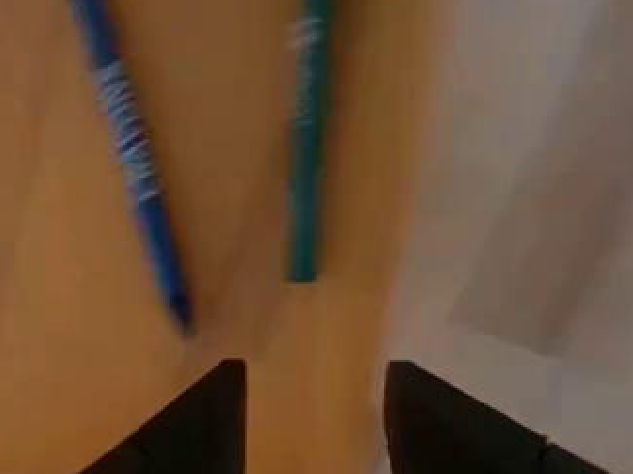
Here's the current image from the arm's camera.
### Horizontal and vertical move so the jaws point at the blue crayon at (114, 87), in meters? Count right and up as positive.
-0.047, +0.049

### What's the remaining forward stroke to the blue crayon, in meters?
0.061

